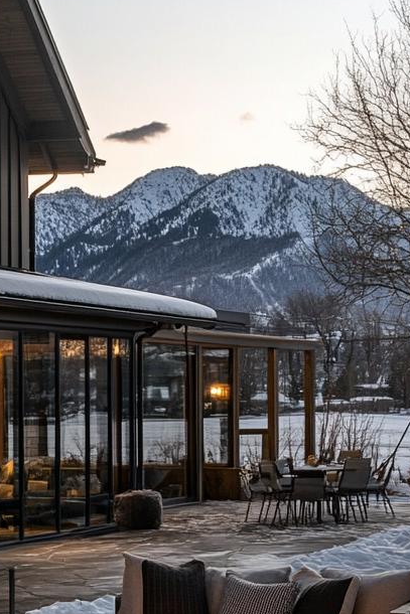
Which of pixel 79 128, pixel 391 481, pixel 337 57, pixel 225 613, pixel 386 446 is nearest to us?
pixel 225 613

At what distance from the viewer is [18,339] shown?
608 inches

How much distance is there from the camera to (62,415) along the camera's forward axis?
53.5 ft

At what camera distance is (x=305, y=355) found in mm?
24737

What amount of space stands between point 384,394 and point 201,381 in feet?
78.3

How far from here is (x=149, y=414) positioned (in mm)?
20345

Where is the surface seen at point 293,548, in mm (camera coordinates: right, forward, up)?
(979, 14521, -2661)

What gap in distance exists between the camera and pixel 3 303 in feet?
45.9

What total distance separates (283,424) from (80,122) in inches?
1151

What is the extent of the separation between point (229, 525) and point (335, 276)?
4.45 m

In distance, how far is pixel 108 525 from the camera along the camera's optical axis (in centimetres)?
1707

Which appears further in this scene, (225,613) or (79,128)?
(79,128)

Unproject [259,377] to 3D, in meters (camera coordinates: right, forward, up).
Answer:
(1.21, 29.60, -1.59)

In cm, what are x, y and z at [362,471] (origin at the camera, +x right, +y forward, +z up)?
(212, 1781, -222)

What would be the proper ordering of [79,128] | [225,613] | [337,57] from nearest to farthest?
[225,613], [337,57], [79,128]

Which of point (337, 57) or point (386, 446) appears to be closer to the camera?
point (337, 57)

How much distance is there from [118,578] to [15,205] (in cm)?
673

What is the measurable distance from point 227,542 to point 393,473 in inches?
387

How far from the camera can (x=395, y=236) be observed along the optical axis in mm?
18011

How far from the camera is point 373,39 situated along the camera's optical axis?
46.4 ft

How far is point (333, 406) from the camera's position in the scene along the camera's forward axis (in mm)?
43720

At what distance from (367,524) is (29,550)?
474 cm

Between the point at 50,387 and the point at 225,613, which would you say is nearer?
the point at 225,613
